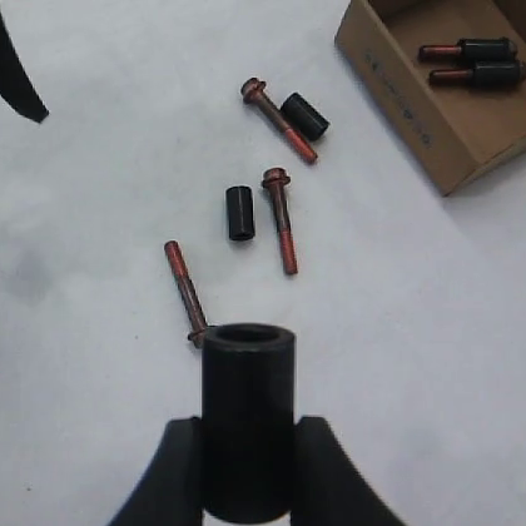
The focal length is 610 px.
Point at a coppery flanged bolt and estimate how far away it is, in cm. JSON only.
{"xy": [276, 178], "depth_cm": 42.0}
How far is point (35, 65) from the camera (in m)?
0.44
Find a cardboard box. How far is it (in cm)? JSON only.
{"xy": [440, 119], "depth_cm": 41.0}
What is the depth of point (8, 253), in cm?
39.7
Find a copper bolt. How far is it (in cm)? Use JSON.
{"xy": [253, 94], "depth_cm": 44.0}
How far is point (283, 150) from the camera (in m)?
0.44
